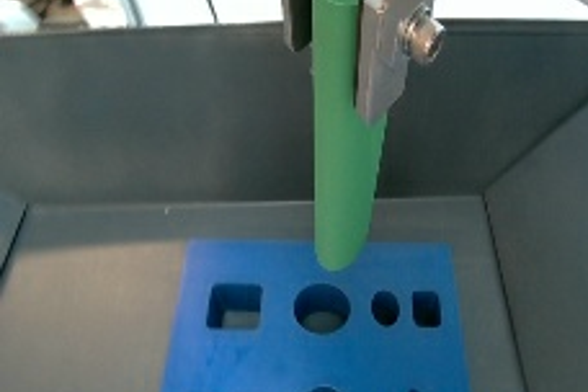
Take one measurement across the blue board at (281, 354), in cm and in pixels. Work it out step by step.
Real span ≈ 22.8 cm
Edges: (168, 354), (462, 354)
Span in pixels = 462 - 168 = 294 px
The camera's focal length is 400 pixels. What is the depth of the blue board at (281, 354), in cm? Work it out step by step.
Depth = focal length · real span / span in pixels = 400 · 22.8 / 294 = 31.0 cm
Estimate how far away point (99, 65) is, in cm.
35.5
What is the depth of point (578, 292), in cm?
32.8
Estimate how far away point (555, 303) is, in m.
0.339
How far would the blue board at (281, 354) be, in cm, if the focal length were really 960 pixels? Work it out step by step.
Depth = focal length · real span / span in pixels = 960 · 22.8 / 294 = 74.4 cm
